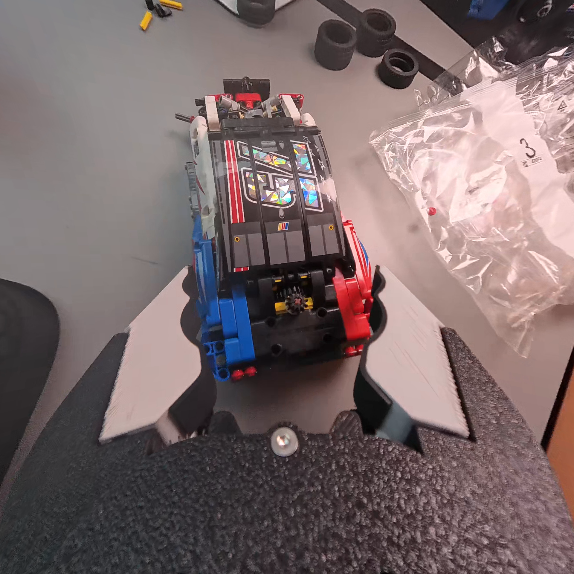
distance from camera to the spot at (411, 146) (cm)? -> The camera is 22.7 centimetres from the spot at (411, 146).
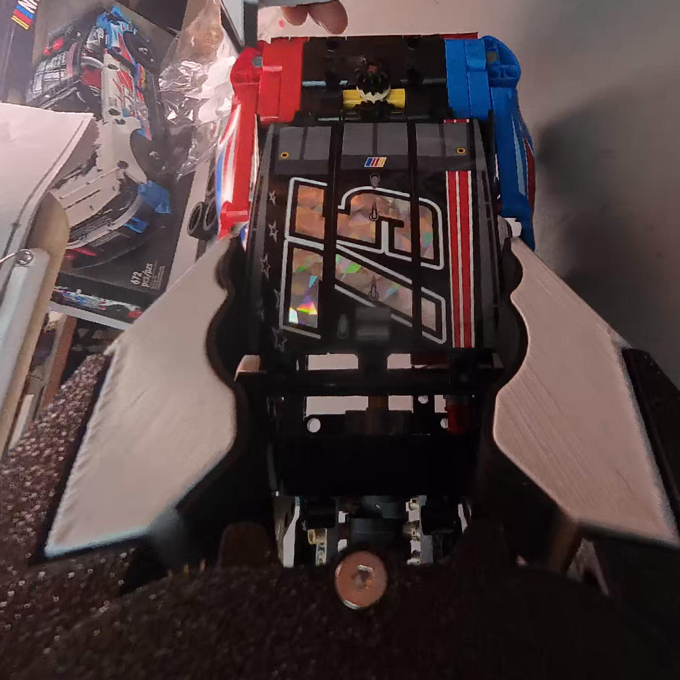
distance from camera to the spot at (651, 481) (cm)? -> The camera is 6.5 centimetres from the spot at (651, 481).
